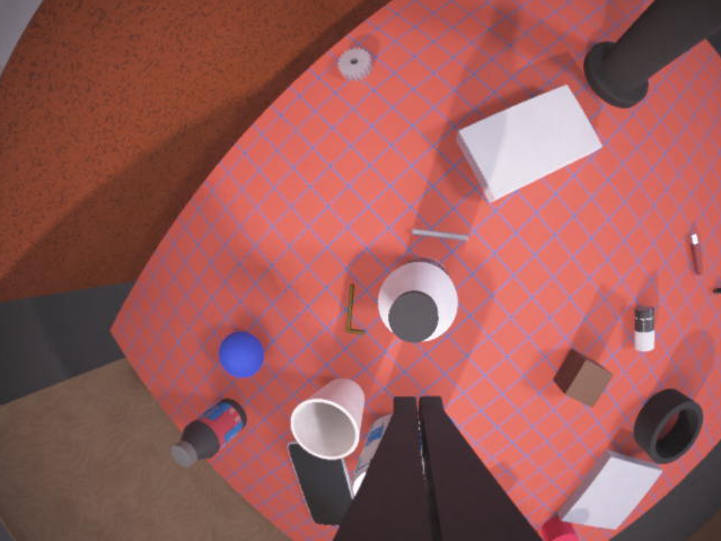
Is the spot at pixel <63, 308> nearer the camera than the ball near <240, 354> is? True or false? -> False.
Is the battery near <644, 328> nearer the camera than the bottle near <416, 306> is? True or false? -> False.
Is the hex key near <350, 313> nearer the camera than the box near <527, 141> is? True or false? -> False.
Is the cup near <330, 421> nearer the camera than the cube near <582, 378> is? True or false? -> False.
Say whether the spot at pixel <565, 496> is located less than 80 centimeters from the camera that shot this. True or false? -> True.
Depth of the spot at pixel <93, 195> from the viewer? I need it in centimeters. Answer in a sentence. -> Seen from the camera, the spot at pixel <93, 195> lies at a depth of 38.2 centimeters.
